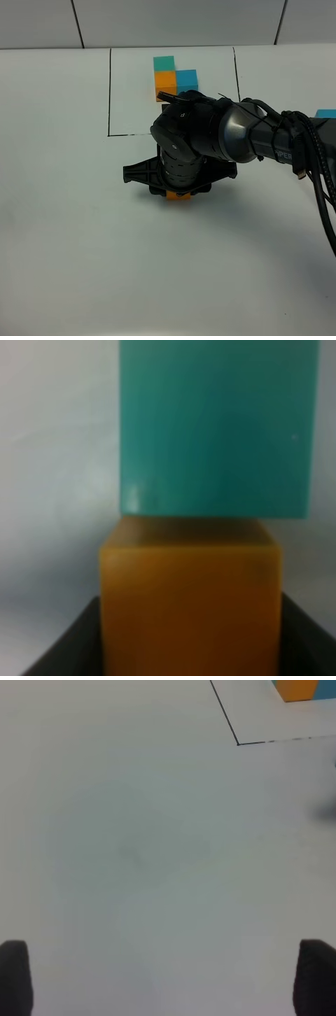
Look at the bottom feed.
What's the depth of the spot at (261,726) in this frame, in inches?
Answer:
It's roughly 22.0in from the lens.
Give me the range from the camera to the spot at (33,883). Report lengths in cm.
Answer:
It's 41.0cm away.
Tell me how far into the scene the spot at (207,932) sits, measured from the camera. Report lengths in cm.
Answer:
I'd say 38.7cm.
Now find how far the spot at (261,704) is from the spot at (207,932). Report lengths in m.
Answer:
Roughly 0.350m in a straight line.
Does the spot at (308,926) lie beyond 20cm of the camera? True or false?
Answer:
True.
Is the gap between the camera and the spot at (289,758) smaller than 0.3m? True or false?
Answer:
False.
